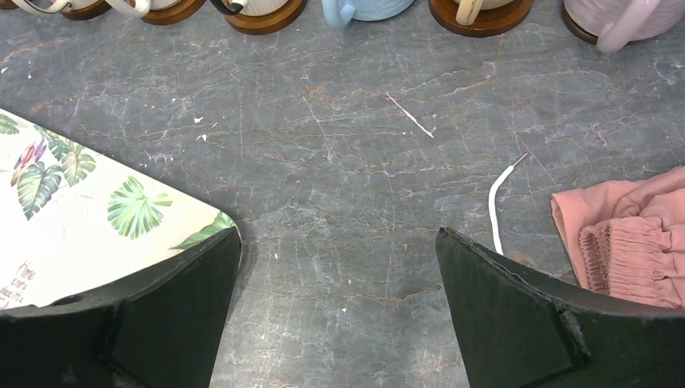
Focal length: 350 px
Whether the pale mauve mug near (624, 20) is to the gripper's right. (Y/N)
Y
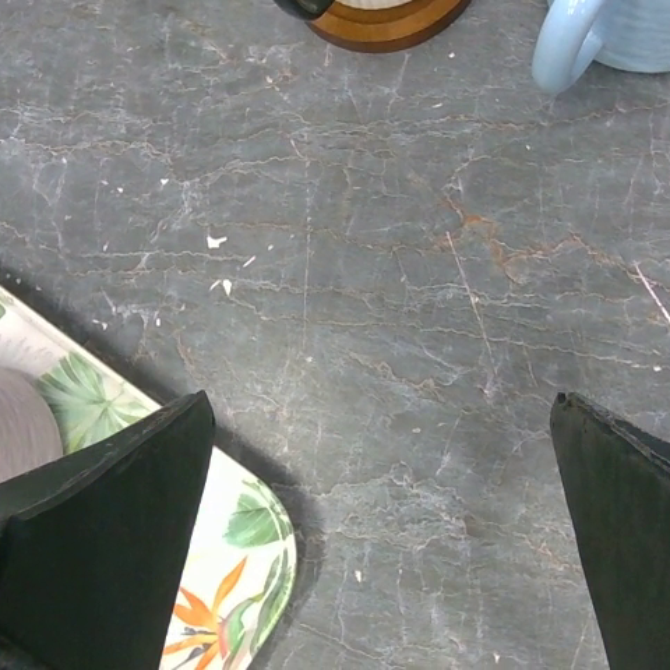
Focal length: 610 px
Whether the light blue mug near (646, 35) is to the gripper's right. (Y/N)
Y
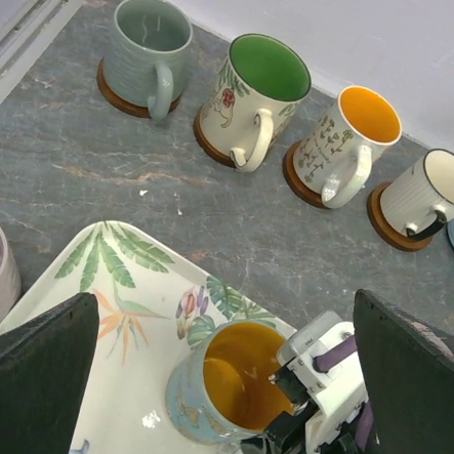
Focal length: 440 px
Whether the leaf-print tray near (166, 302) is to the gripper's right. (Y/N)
N
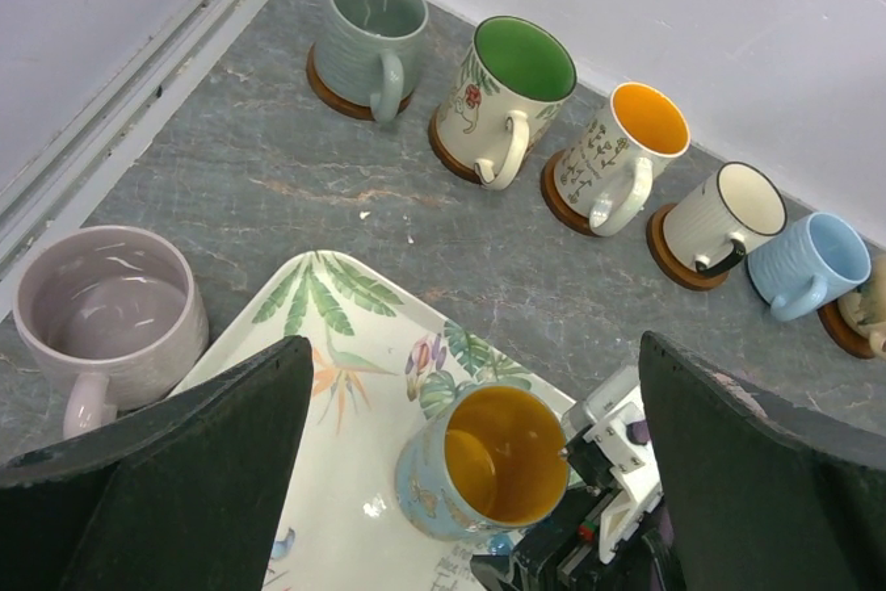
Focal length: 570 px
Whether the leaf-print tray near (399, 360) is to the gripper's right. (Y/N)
N
